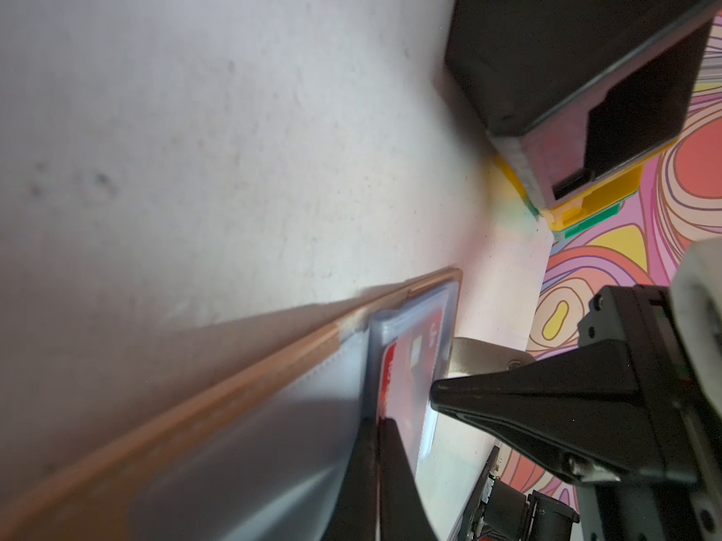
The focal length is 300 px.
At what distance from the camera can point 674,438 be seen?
0.098 meters

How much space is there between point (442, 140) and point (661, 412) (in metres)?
0.119

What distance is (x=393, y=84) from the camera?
7.8 cm

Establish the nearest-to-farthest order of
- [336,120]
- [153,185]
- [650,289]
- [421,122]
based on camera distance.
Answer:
[153,185] < [336,120] < [421,122] < [650,289]

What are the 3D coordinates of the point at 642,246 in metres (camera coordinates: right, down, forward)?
(0.599, -0.048, 0.611)

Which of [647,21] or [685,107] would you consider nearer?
[647,21]

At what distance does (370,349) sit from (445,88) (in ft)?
0.280

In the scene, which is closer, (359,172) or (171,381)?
(171,381)

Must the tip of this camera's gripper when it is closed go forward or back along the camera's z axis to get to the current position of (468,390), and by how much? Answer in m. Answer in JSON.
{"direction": "forward", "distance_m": 0.039}

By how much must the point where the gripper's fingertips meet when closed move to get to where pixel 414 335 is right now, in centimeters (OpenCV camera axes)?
(1.6, -2.7, 1.6)

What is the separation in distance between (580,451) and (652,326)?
57 millimetres

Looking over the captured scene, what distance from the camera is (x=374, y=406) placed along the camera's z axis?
3.72 inches

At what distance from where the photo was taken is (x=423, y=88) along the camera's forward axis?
0.091m

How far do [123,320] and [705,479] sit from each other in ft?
0.543

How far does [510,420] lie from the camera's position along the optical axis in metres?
0.122

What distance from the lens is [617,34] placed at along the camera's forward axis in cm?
6.8

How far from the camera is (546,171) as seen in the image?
117 mm

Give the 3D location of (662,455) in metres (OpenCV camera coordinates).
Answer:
(0.101, 0.058, 0.096)

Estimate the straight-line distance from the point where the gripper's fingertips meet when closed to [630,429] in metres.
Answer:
0.092

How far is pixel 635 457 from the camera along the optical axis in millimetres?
99

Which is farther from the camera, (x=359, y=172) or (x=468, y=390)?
(x=468, y=390)

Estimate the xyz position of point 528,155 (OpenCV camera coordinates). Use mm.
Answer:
(52, -33, 90)

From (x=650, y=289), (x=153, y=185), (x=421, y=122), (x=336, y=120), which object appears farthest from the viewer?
(x=650, y=289)

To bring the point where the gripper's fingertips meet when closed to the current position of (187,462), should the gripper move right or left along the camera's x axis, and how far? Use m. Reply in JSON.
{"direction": "left", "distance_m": 0.035}

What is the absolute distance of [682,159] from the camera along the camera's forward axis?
0.580 meters

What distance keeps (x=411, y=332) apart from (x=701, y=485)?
106 millimetres
